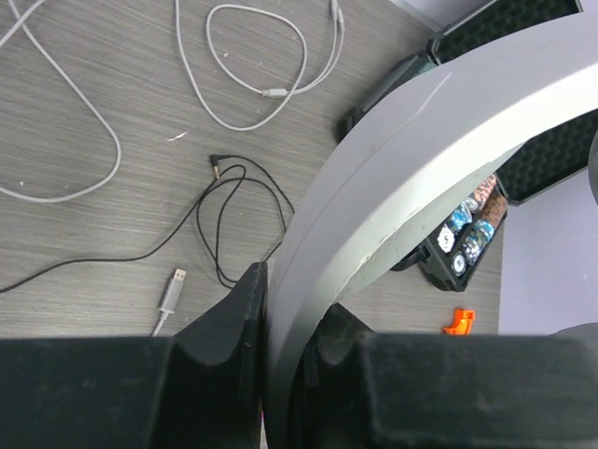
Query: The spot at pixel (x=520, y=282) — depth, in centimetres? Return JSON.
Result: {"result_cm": 79.9}
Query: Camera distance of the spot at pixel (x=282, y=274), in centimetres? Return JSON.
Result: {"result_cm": 9.3}
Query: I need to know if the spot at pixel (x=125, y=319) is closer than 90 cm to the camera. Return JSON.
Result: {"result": true}
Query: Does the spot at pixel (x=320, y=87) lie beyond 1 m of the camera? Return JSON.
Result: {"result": false}
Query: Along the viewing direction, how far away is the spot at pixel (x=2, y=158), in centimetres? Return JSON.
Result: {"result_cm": 35.4}
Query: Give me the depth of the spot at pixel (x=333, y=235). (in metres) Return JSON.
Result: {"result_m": 0.080}
